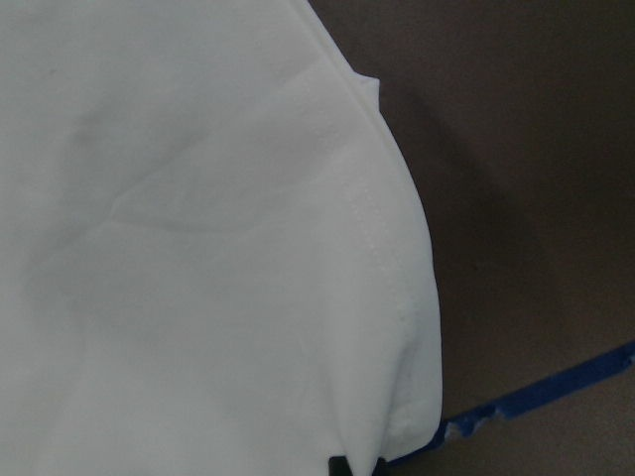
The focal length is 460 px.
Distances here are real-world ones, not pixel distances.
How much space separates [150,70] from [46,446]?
0.161m

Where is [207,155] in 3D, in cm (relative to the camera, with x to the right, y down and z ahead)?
(-4.6, -3.4, 19.0)

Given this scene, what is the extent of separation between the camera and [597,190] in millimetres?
178

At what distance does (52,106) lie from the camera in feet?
0.640

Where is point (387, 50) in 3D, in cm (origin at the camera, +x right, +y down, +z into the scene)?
(2.8, -7.5, 18.5)

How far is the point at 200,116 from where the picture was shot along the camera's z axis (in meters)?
0.190

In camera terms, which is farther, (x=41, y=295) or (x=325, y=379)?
(x=41, y=295)

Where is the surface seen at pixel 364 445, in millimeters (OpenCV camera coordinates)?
(14, 65, 142)

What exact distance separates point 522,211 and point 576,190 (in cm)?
2.2

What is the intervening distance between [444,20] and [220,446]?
0.612 feet

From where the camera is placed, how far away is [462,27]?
182 mm

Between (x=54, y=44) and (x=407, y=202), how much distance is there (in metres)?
0.163

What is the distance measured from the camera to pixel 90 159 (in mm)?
194

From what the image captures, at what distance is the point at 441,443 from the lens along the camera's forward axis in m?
0.185

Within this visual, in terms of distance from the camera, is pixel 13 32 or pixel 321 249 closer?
pixel 321 249

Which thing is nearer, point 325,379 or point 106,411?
point 325,379

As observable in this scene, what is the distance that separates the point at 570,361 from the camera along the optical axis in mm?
180

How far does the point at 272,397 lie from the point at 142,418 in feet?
0.189

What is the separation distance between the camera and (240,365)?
0.176 meters

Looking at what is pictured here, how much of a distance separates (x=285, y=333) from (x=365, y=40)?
121 millimetres

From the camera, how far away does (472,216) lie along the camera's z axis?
18.2cm
